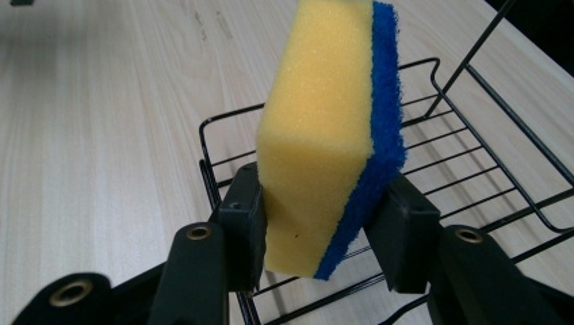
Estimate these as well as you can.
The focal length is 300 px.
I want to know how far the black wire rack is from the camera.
263 mm
